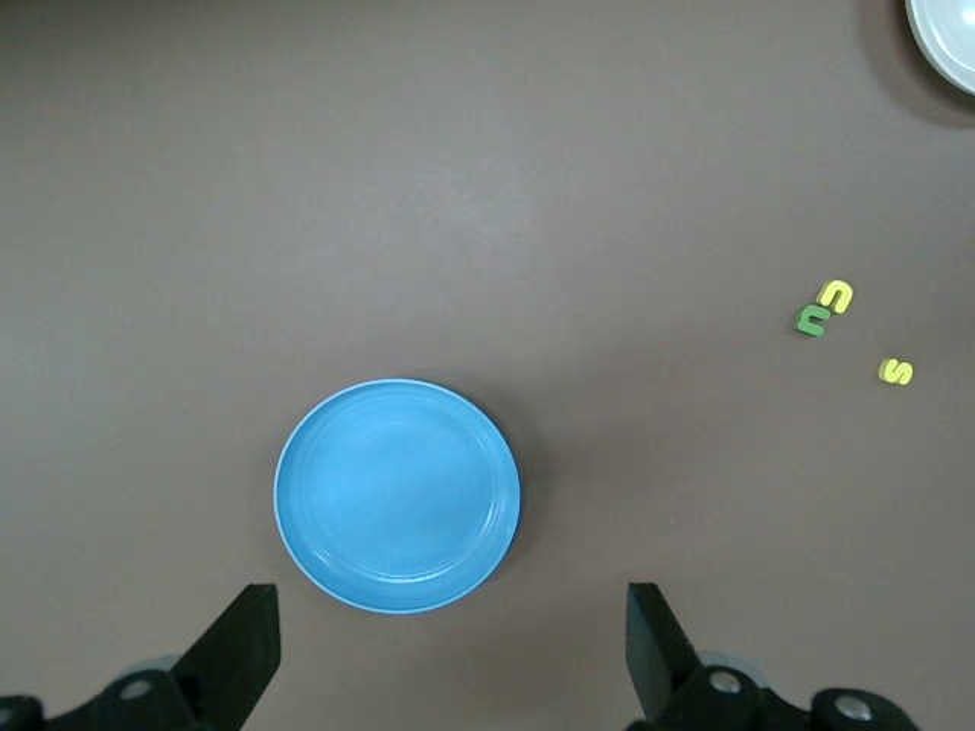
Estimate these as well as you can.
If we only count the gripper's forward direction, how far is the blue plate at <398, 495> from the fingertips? Moving straight along its axis, the tool tip reaches the level of the blue plate at <398, 495> after 0.323 m.
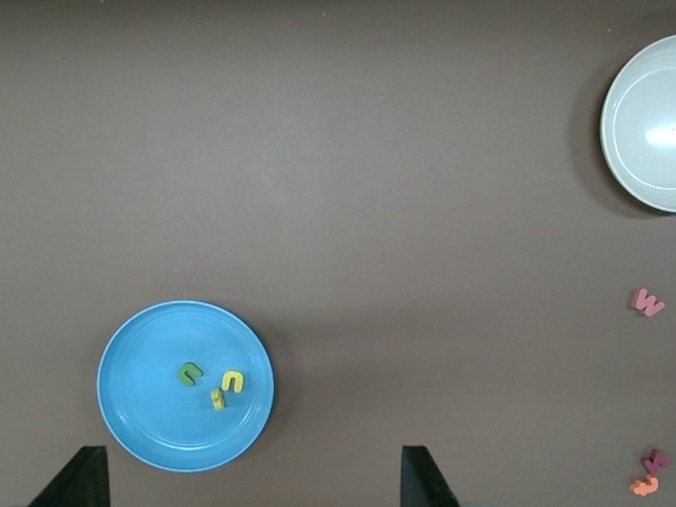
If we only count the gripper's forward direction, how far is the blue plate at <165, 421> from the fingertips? Moving straight along its axis, the tool tip reaches the level of the blue plate at <165, 421> after 0.399 m.
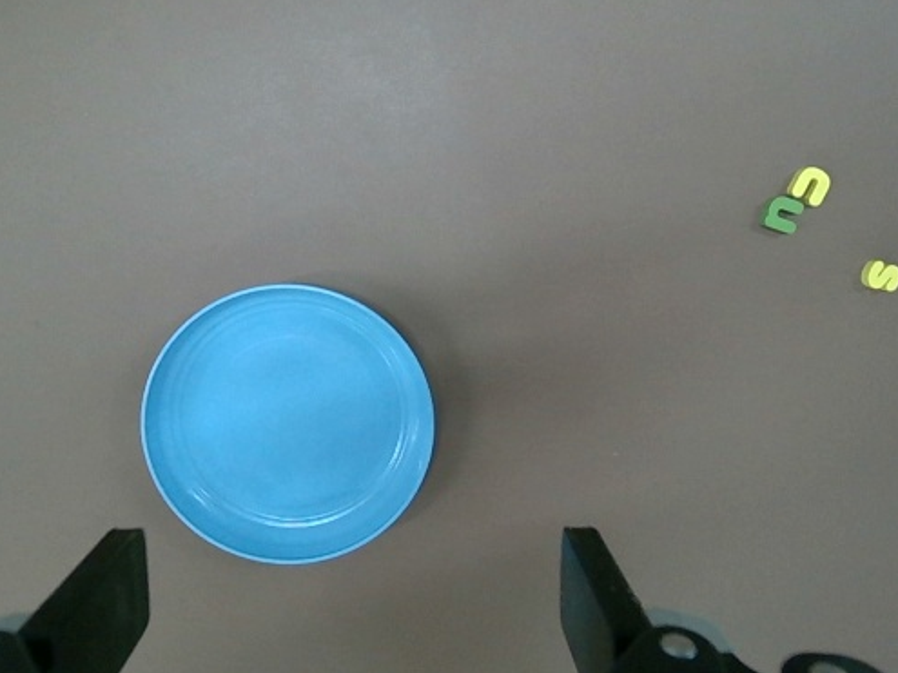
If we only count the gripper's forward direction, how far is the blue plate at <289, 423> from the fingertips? Moving straight along its axis, the tool tip reaches the level of the blue plate at <289, 423> after 0.323 m.
